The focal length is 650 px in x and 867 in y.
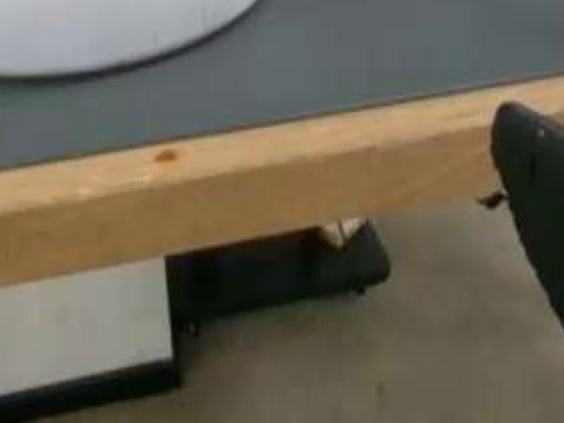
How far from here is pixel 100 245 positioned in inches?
8.50

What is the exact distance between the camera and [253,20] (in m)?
0.285

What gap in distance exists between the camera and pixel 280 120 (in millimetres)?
232

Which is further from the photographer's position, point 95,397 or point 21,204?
point 95,397

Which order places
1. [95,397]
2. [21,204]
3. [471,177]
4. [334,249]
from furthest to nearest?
1. [334,249]
2. [95,397]
3. [471,177]
4. [21,204]

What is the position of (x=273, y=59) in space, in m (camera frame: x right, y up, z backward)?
(-0.004, 0.046, -0.260)

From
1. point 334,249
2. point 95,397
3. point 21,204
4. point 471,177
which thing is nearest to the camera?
point 21,204

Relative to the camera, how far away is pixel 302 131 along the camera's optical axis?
0.760 feet

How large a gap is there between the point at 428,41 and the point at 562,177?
16.6 cm

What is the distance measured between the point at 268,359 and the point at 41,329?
40.9cm

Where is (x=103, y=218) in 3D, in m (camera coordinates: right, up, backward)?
(-0.060, -0.002, -0.212)

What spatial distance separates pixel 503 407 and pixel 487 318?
171mm

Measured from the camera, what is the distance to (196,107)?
0.237 m

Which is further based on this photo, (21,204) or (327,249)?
(327,249)

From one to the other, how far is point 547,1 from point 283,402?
92.7 cm

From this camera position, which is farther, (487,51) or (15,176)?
(487,51)

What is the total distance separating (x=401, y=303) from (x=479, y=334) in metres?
0.145

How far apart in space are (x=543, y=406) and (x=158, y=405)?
2.142 feet

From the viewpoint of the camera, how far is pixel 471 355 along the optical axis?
4.122 feet

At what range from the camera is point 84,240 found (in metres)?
0.213

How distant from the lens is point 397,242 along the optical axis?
1.460 metres

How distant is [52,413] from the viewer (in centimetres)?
111.7

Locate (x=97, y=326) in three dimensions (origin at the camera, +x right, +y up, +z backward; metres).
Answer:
(-0.314, -0.147, -1.089)
